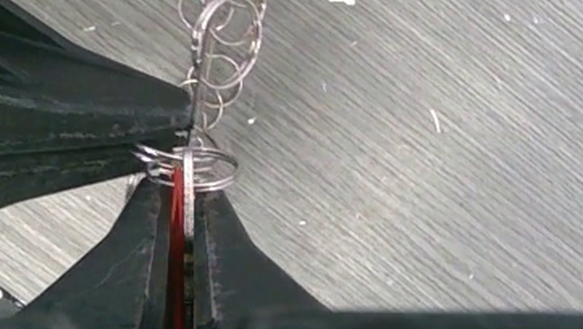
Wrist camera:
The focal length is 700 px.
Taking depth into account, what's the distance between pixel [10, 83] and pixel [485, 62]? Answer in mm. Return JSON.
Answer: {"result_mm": 222}
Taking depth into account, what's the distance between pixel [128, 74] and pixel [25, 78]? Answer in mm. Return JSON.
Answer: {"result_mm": 27}
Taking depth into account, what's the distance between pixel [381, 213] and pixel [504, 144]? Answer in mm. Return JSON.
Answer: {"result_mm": 58}
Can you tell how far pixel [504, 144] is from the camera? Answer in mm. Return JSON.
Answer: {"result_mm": 306}
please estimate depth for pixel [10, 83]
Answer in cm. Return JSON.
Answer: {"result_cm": 12.0}
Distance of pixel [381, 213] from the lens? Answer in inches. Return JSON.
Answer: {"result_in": 12.1}
